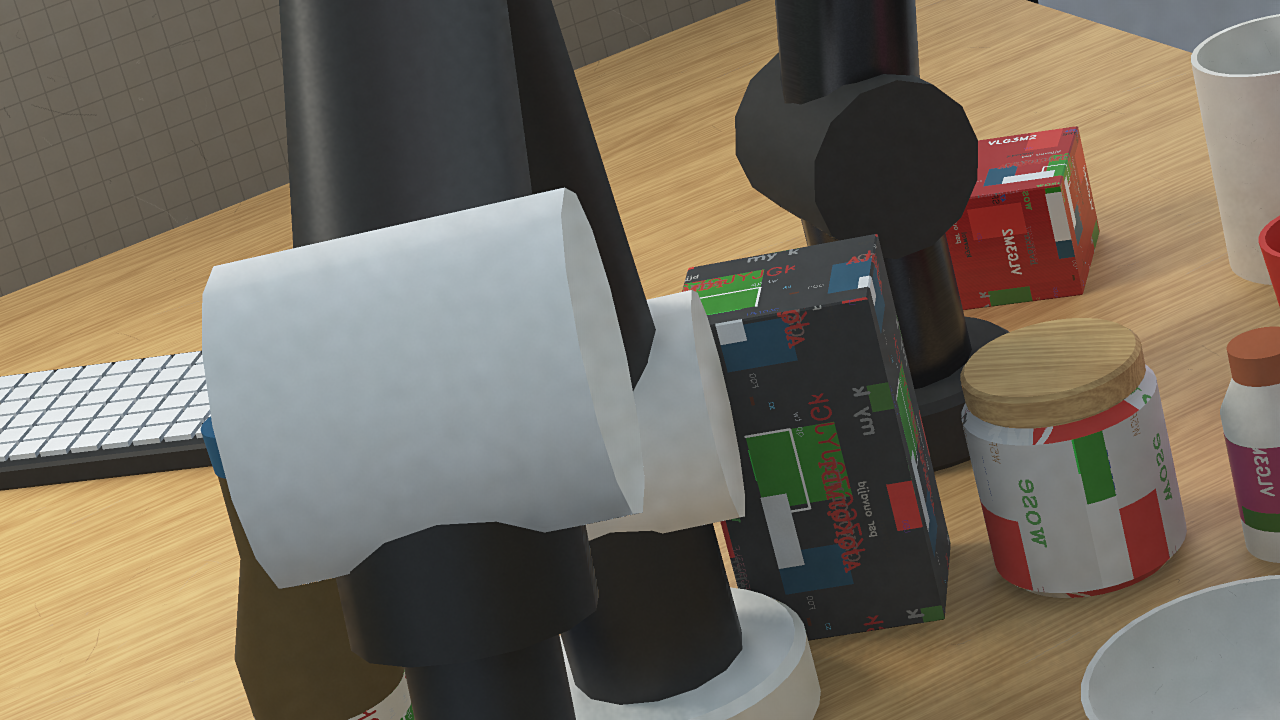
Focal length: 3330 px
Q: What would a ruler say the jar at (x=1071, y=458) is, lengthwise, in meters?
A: 0.12
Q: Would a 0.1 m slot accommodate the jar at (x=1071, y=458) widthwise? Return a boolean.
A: true
